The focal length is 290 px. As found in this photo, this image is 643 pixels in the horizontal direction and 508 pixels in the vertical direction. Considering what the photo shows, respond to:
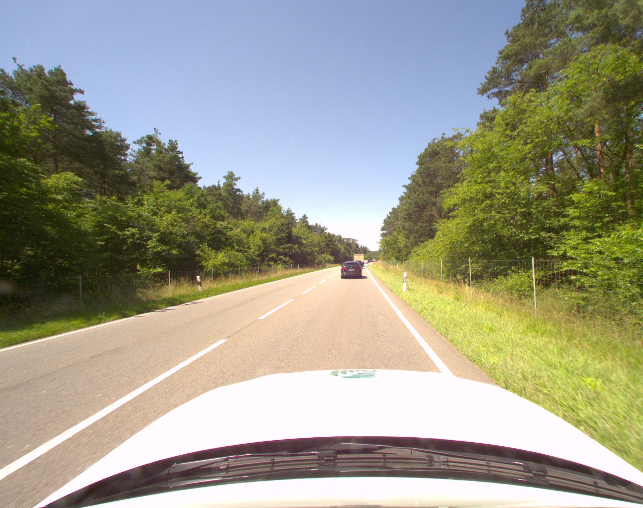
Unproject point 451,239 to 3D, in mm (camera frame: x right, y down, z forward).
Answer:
(9289, -974, 19773)

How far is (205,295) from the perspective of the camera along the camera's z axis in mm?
13804

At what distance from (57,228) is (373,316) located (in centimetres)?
1647

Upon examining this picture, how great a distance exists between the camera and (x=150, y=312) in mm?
9891

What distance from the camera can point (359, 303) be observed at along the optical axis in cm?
1037

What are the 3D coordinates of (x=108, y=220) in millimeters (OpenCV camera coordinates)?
(-15640, -2437, 23463)

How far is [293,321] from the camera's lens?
751cm

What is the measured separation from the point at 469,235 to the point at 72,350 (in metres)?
19.7

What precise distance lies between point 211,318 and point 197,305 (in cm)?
324

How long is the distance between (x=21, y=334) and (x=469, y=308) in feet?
35.9

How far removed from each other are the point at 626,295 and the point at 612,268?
4.29 ft

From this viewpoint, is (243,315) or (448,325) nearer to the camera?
(448,325)

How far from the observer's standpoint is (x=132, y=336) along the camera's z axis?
652 cm

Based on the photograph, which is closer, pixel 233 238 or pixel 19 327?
pixel 19 327

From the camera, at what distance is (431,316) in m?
7.06

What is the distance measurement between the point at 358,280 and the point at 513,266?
11558 millimetres

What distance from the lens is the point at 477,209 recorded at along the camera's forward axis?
15521 mm

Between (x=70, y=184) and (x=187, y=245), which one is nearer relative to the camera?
(x=70, y=184)

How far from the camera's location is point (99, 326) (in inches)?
307

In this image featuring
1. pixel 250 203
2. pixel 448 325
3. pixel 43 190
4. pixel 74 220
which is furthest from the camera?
pixel 250 203

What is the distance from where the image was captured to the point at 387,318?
24.3 feet

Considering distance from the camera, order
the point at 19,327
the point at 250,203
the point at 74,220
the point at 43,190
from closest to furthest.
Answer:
the point at 19,327, the point at 43,190, the point at 74,220, the point at 250,203

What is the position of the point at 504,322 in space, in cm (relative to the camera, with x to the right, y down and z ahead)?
(429, 157, 635)
